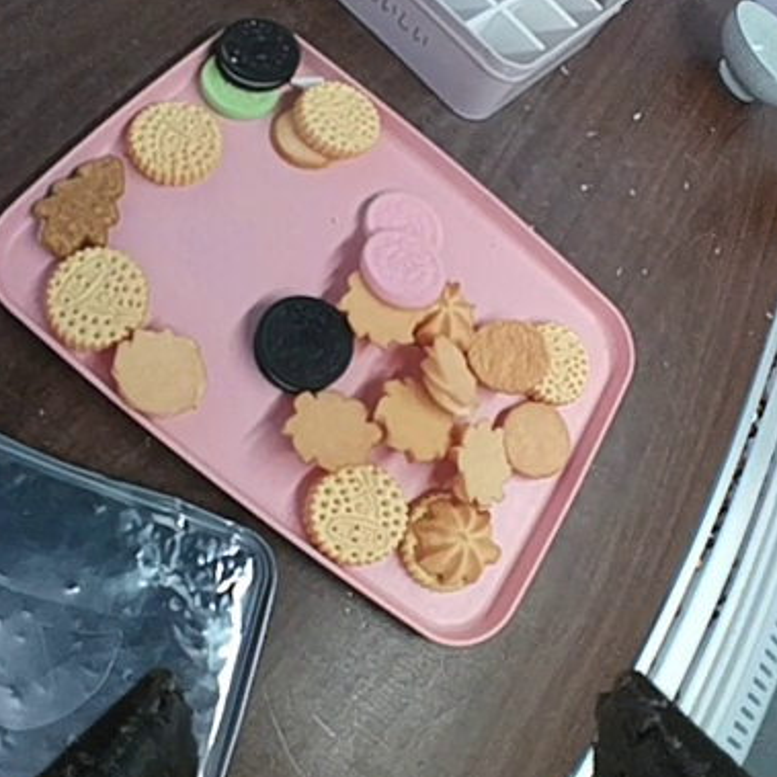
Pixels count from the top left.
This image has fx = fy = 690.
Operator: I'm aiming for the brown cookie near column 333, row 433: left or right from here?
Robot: left
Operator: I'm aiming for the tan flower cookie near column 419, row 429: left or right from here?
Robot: right
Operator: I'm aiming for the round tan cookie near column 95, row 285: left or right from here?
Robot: left
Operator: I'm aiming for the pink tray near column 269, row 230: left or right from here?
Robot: left
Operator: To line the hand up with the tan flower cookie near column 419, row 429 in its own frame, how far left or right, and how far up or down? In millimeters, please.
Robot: 10 to the right; 77 down
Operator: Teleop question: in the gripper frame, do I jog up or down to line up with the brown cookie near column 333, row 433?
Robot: down
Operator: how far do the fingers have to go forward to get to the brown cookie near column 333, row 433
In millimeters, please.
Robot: 200
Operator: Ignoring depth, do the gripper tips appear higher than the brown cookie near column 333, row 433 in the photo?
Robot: no
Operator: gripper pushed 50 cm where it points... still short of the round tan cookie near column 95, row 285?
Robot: no
